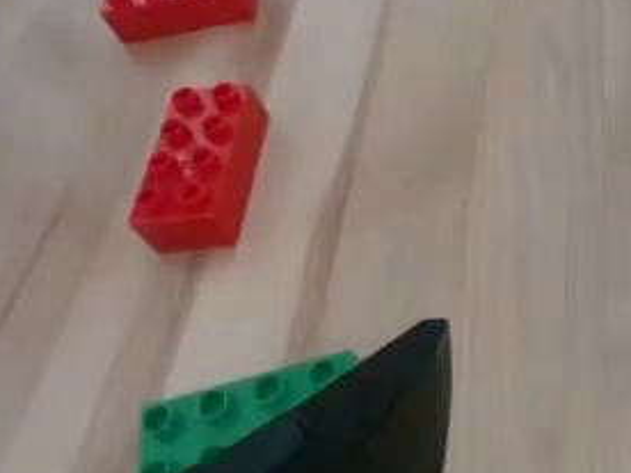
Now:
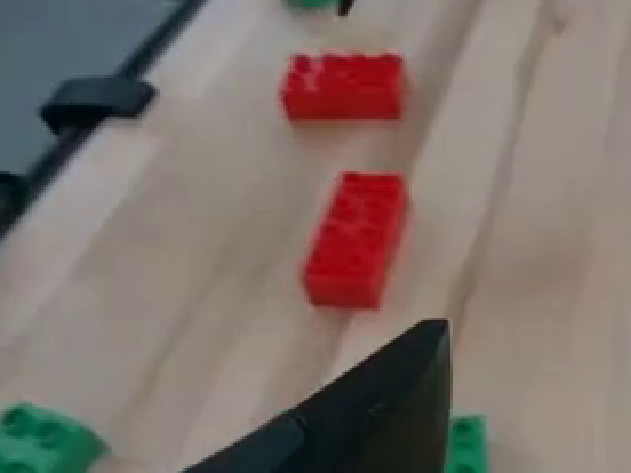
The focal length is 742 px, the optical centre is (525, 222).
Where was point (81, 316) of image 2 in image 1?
out of view
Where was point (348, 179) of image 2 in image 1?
[179, 97]
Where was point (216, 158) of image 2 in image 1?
[42, 103]
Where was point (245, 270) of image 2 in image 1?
[80, 226]
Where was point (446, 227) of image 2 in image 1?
[312, 134]
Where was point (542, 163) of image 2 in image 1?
[421, 40]
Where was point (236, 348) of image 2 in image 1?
[72, 318]
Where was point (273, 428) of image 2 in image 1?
on the gripper
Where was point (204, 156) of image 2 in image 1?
[29, 103]
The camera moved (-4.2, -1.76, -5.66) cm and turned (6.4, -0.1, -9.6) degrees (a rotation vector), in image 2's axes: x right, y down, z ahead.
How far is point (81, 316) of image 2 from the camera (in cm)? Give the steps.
In image 1: out of view, so can't triangulate
Depth by eye ~ 32.0 cm
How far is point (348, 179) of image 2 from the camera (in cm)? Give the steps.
In image 1: (179, 97)
Lens distortion: small
With the camera's turn undone = (179, 97) rotated by (-6.4, 0.1, 9.6) degrees = (205, 126)
Disparity in x = 205 - 348 = -143 px
Pixels from centre = 205 - 525 = -320 px
Depth = (focal length * move right - pixels from centre * move ahead) / disparity = (742 * (-4.2) - (-320) * (-5.66)) / (-143) = (-3116.4 - 1811.2) / (-143) = -4927.6 / (-143) = 34.5 cm
